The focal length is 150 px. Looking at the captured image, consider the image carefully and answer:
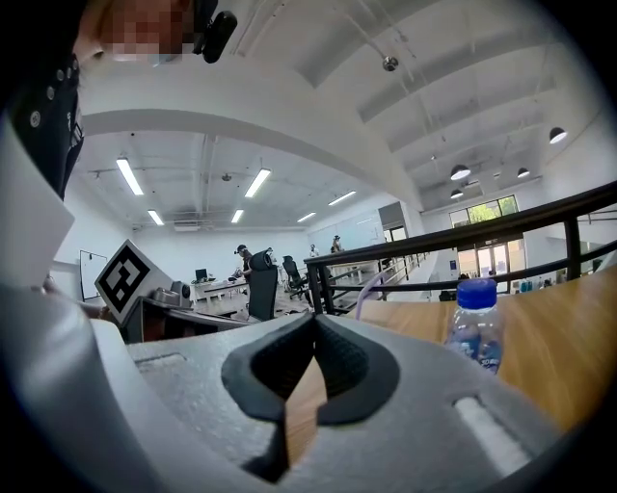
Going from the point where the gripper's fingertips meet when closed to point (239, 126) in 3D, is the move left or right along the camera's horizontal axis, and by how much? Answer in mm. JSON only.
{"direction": "left", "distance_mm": 617}

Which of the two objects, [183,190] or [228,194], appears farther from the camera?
[228,194]

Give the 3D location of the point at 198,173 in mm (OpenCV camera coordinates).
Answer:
(-2883, -1808, 3005)

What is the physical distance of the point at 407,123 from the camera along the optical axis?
2693mm

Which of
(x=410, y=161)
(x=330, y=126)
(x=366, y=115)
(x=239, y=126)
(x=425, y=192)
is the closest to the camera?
(x=239, y=126)

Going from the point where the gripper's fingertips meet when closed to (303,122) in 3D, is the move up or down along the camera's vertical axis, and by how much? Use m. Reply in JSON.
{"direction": "up", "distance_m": 1.463}

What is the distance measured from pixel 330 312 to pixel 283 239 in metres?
6.14

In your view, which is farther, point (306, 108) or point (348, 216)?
point (348, 216)

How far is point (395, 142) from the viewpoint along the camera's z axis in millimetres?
3432

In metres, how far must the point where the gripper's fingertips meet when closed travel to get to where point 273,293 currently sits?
1.10

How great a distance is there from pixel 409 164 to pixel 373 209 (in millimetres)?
2153

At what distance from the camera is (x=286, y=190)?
16.975ft

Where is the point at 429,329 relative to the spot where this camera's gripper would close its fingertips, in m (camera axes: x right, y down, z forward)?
(0.349, 0.194, 0.206)

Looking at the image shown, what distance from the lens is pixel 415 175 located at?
15.605 feet

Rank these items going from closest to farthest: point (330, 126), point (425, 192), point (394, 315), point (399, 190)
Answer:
point (394, 315) < point (330, 126) < point (399, 190) < point (425, 192)

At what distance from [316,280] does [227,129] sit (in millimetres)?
1585

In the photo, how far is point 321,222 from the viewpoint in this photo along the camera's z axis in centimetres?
620.1

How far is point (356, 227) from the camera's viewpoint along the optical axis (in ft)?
18.24

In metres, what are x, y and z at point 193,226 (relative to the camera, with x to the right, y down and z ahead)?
(-4.805, -0.705, 5.056)

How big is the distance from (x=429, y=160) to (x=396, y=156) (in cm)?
140.7

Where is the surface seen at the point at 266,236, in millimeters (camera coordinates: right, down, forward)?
(-2071, -356, 6774)

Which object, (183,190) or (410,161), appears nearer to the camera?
(183,190)

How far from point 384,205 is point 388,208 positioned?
0.597 ft

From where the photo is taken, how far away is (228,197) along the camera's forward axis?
15.977 ft

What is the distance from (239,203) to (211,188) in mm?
1529

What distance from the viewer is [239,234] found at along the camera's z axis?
633.2 cm

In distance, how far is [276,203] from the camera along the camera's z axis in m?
6.04
